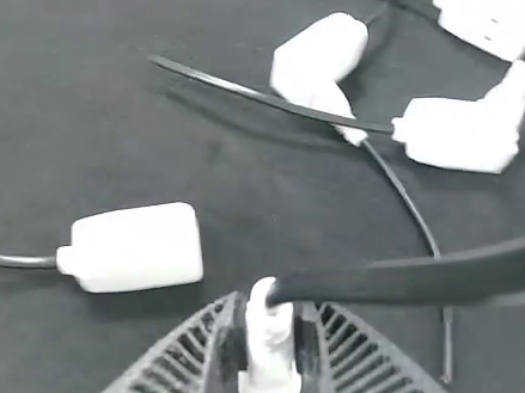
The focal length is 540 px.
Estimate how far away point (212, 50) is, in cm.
29.4
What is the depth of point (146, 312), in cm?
22.2
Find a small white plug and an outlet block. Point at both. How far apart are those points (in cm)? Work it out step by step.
Small white plug: at (268, 354), depth ≈ 12.3 cm
Outlet block: at (133, 249), depth ≈ 21.2 cm
Difference across the image ≈ 6.1 cm
Depth difference = 21.2 − 12.3 = 8.9 cm
Distance = √(difference across the image² + depth difference²) = √(6.1² + 8.9²) = 10.8 cm
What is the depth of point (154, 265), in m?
0.215
